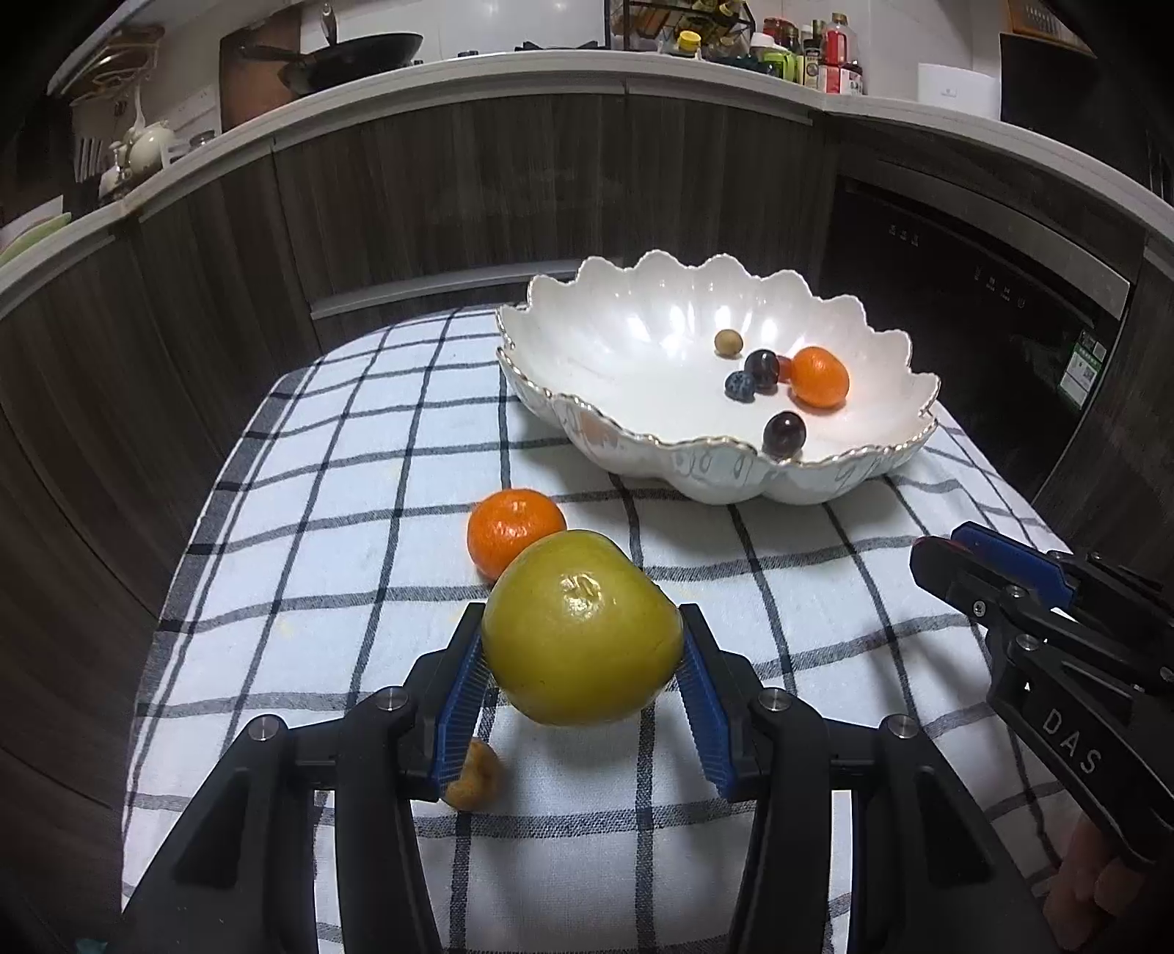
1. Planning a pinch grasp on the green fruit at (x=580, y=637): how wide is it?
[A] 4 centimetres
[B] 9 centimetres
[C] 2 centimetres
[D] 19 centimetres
[A] 4 centimetres
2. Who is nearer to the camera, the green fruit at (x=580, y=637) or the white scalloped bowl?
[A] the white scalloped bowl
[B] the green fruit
[B] the green fruit
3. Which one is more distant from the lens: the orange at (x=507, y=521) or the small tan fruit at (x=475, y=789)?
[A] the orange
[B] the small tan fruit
[A] the orange
